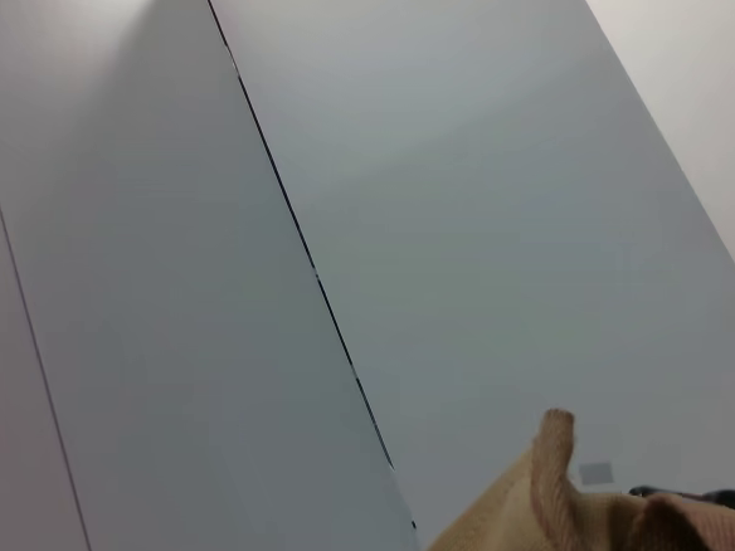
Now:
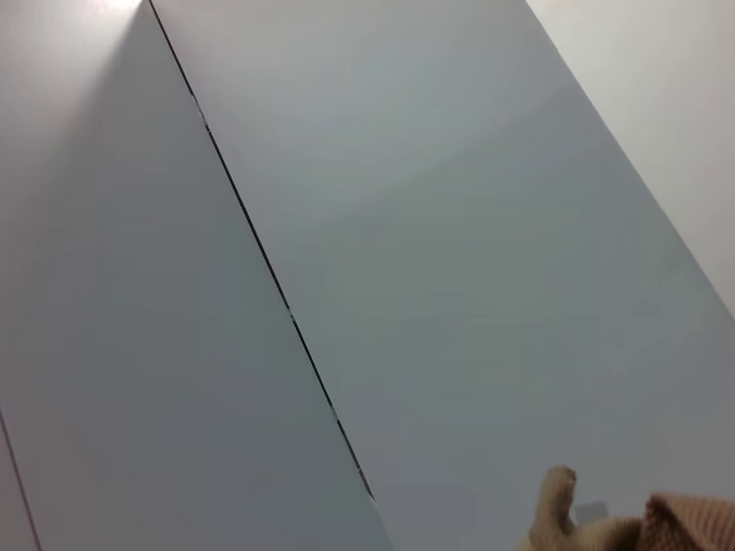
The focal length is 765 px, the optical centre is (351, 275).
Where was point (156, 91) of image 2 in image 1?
[191, 41]
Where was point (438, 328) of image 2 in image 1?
[459, 289]
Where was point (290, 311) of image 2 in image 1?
[315, 270]
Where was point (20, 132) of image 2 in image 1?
[59, 76]
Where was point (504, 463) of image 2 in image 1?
[516, 423]
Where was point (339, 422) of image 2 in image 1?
[356, 375]
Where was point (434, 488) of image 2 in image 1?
[446, 444]
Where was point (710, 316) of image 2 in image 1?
[730, 289]
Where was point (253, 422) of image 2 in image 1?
[274, 369]
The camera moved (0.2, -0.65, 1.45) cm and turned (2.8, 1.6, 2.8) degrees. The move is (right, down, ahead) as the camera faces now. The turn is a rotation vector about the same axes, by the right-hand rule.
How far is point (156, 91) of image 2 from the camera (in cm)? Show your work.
Same point in image 1: (191, 41)
Lens distortion: small
Corrected for the turn = (191, 41) rotated by (-2.8, -1.6, -2.8) degrees = (161, 88)
Shift in x = 161 - 156 = 5 px, too small to triangulate
Depth by eye ≈ 98.7 cm
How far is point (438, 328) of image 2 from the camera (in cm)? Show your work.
Same point in image 1: (459, 289)
Lens distortion: small
Corrected for the turn = (459, 289) rotated by (-2.8, -1.6, -2.8) degrees = (439, 322)
Shift in y = 322 - 328 = -6 px, too small to triangulate
Depth by eye ≈ 85.5 cm
